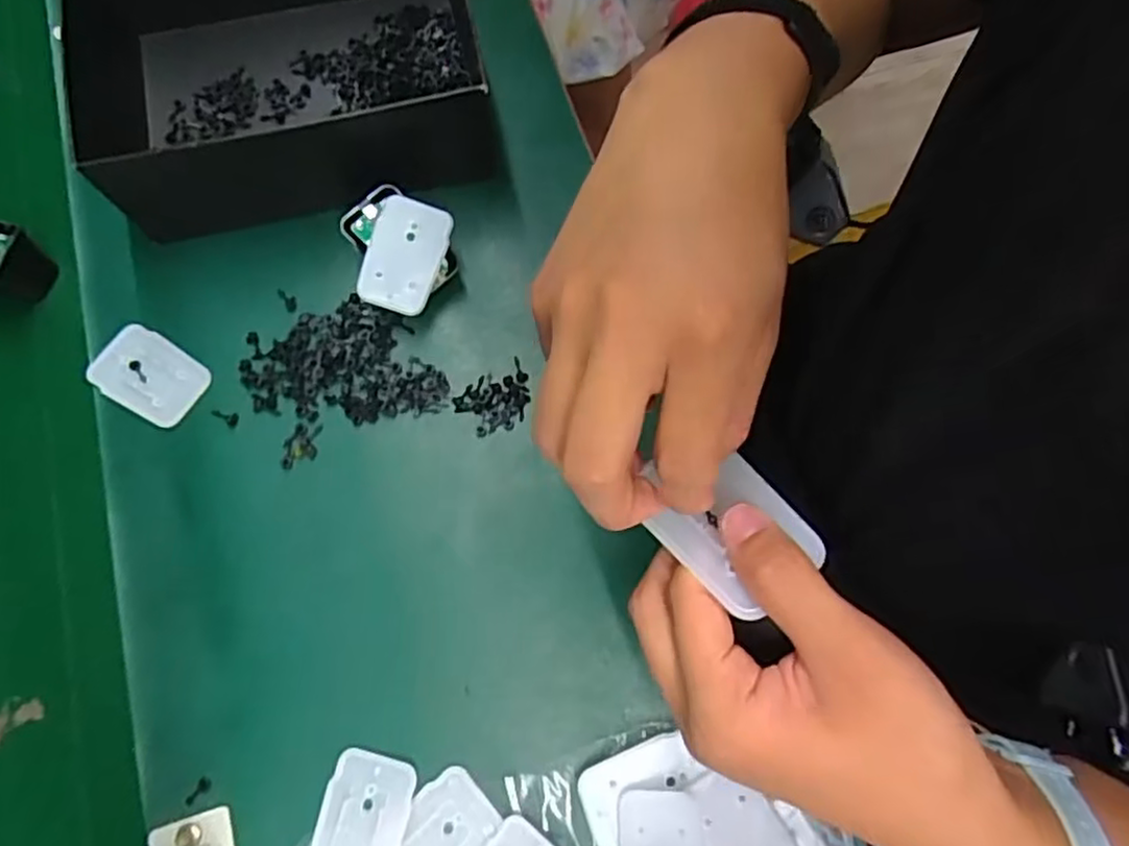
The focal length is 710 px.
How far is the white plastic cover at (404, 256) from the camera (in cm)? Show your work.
Endpoints: (423, 202), (387, 310)
Actual span ≈ 7.0 cm
Apparent span = √((423 − 387)² + (310 − 202)²) = 114 px
Distance = focal length × actual span ÷ apparent span = 710 × 7.0 ÷ 114 = 43.6 cm
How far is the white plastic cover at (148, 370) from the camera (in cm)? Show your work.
Endpoints: (105, 346), (191, 409)
Actual span ≈ 6.5 cm
Apparent span = √((191 − 105)² + (409 − 346)²) = 107 px
Distance = focal length × actual span ÷ apparent span = 710 × 6.5 ÷ 107 = 43.1 cm
